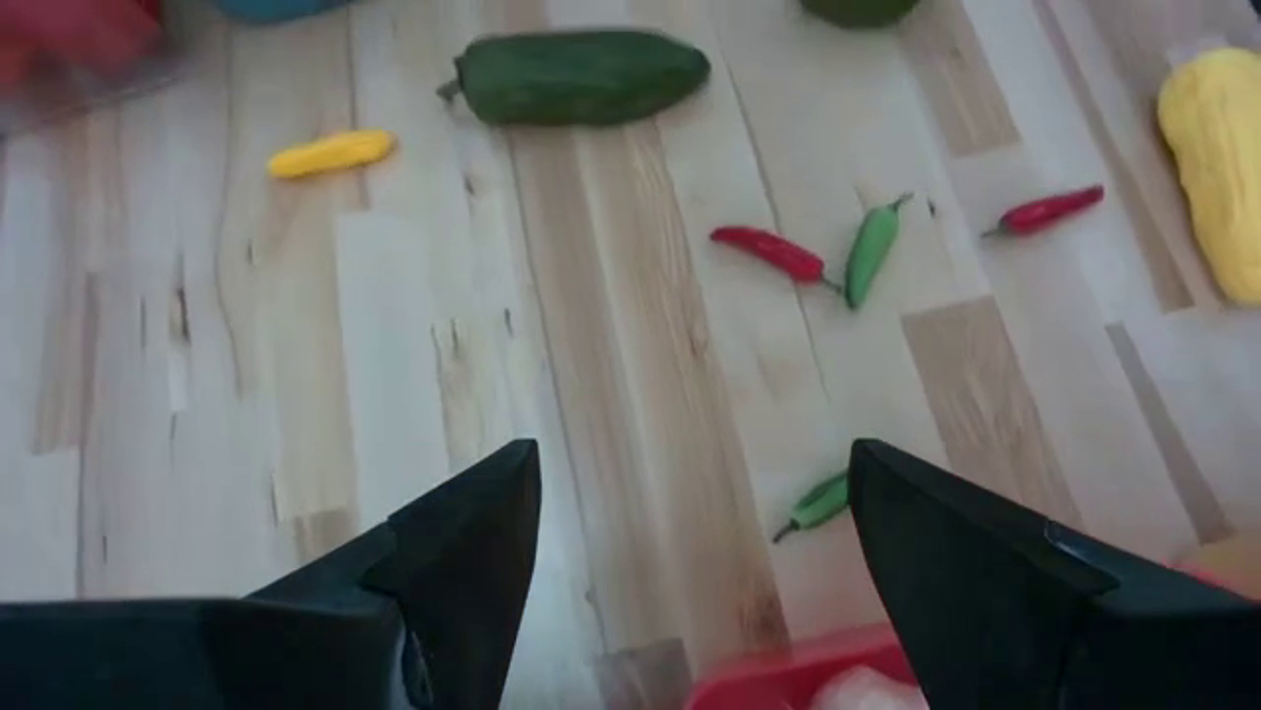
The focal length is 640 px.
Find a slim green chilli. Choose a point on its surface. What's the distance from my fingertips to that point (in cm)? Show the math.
Where the fingertips would meet: pixel (696, 473), depth ≈ 11.0 cm
Slim green chilli: pixel (881, 223), depth ≈ 29.8 cm
Forward = object depth − fingertip depth = 29.8 − 11.0 = 18.8 cm
Right of the fingertips ≈ 10.4 cm
Down from the fingertips ≈ -8.4 cm
Distance = √(forward² + right² + down²) = √(18.8² + 10.4² + (-8.4)²) = 23.1 cm
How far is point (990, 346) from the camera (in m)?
0.292
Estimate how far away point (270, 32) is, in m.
0.362
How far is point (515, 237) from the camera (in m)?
0.319
